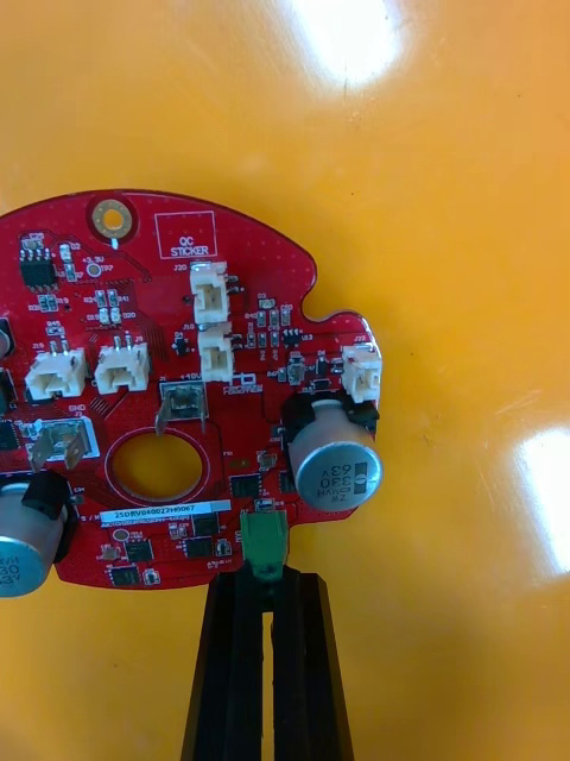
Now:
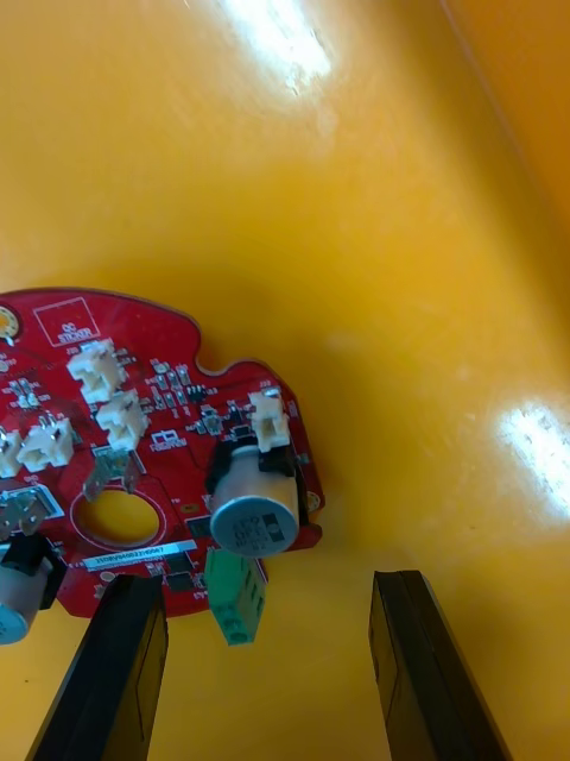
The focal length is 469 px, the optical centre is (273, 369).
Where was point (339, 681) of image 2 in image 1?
[441, 690]
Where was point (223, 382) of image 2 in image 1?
moved
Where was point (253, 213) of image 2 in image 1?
[484, 197]
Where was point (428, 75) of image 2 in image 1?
out of view
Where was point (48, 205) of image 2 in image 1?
[272, 160]
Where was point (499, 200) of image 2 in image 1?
out of view
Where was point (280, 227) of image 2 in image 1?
[507, 215]
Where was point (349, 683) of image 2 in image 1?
[451, 692]
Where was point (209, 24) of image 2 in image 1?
out of view
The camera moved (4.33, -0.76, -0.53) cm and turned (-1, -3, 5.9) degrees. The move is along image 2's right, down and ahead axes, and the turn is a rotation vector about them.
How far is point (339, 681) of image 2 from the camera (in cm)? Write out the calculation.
In image 1: (441, 690)
Lens distortion: too large to triangulate
Estimated depth: about 13.1 cm
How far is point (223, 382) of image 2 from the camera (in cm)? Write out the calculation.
In image 1: it moved, so can't triangulate
Estimated depth: about 9.0 cm
